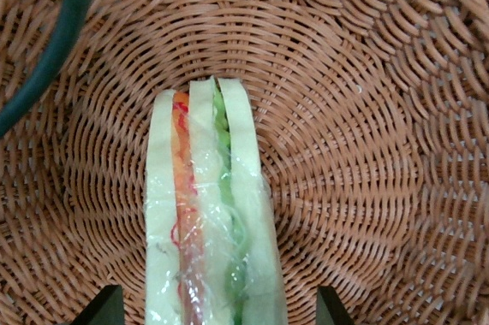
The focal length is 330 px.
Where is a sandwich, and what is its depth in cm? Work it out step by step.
Location: (206, 257)
Endpoints: (146, 231), (275, 231)
Size in pixels = 275 − 146 = 129 px
Real size ≈ 5.1 cm
Depth = focal length × real size ÷ size in pixels = 330 × 5.1 ÷ 129 = 13.0 cm
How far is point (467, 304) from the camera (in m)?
0.163
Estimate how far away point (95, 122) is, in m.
0.195
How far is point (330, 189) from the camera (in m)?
0.192
